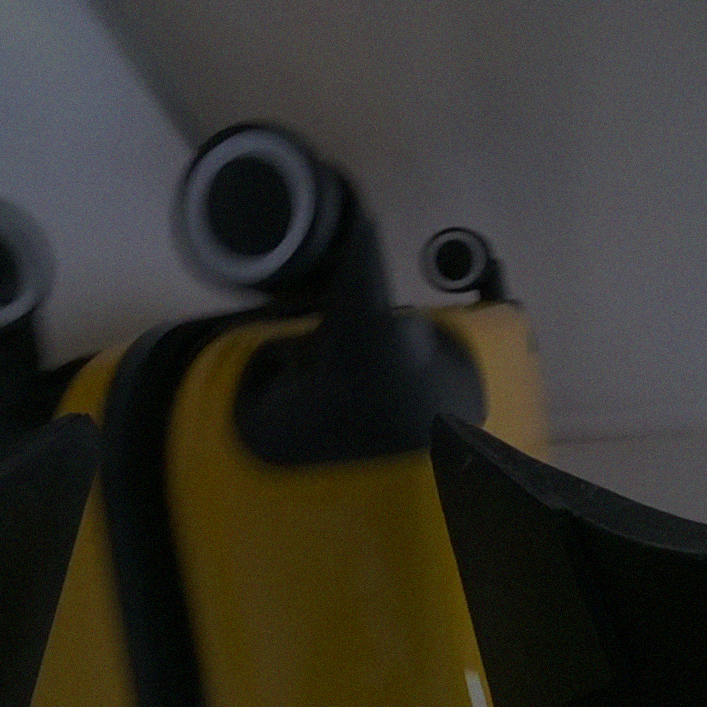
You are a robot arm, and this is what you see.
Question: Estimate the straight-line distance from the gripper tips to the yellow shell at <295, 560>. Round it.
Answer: about 2 inches

